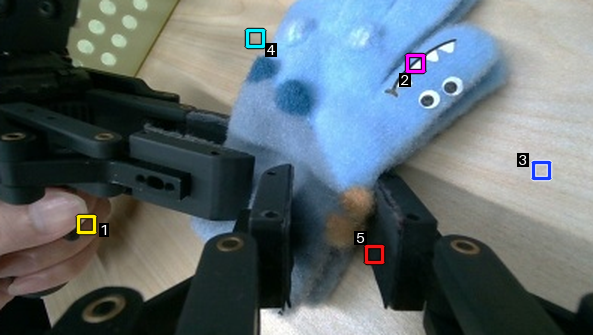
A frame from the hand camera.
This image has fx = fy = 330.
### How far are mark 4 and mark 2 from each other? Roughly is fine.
About 10 cm, straight-line.

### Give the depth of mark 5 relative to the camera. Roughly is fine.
Around 8 cm.

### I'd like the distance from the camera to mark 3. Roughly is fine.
Close to 9 cm.

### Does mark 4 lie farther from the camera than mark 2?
Yes.

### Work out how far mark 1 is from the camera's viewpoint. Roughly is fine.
Mark 1 sits about 16 cm away.

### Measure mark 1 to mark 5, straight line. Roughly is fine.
Straight line: 14 cm.

